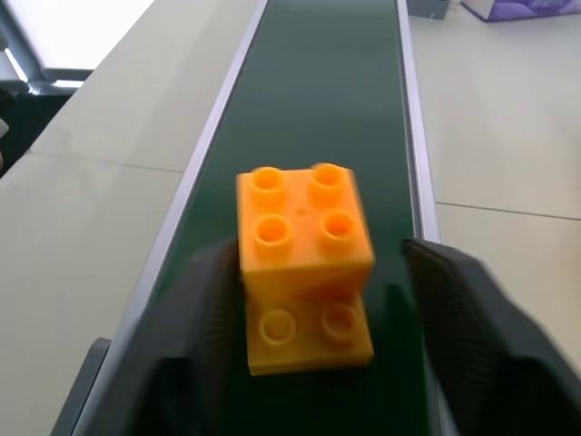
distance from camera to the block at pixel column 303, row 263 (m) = 0.084
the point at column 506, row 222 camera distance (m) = 0.210
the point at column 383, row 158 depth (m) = 0.134
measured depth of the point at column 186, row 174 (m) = 0.127
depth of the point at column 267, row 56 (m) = 0.176
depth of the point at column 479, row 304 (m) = 0.068
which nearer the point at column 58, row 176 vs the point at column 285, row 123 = point at column 285, row 123
